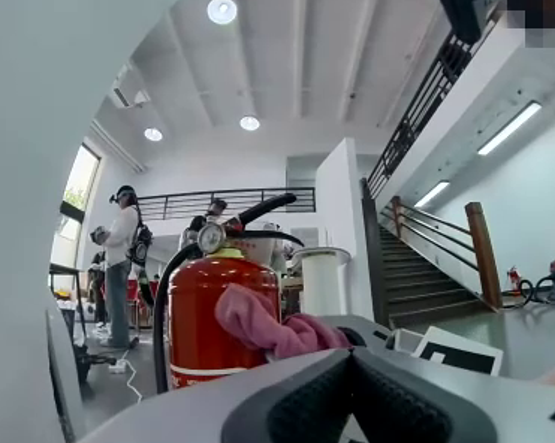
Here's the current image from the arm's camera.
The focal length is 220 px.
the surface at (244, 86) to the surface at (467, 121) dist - 5.42 m
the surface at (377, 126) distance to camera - 7.02 m
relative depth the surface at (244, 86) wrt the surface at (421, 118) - 2.30 m
